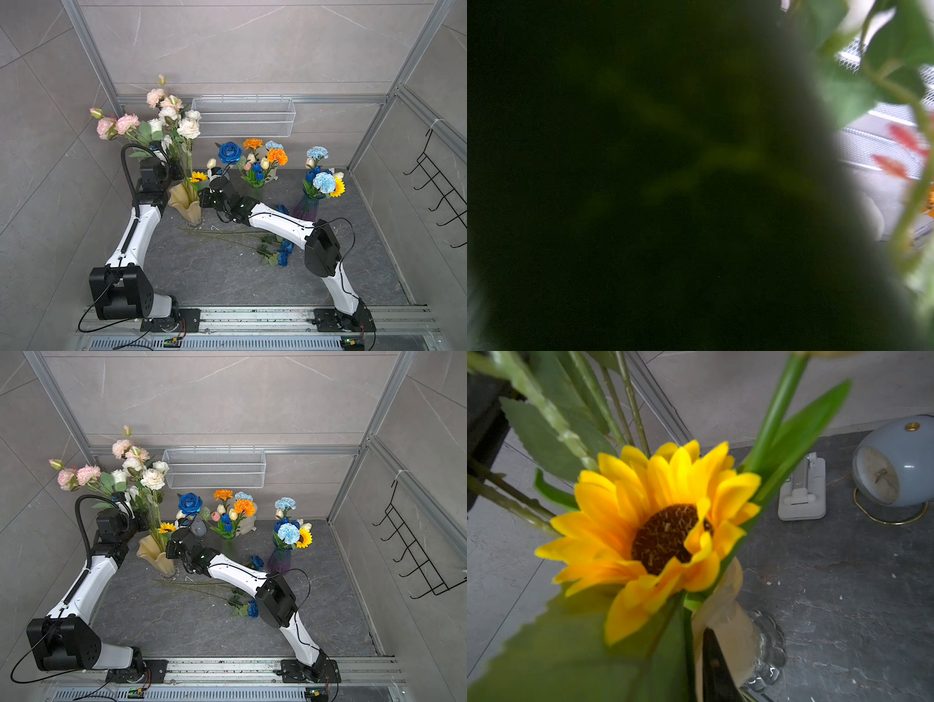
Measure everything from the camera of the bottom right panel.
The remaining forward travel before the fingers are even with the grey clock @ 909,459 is 133 mm.
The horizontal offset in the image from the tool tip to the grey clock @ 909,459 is 203 mm to the right.
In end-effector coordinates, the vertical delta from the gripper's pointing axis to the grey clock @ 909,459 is 55 mm up.
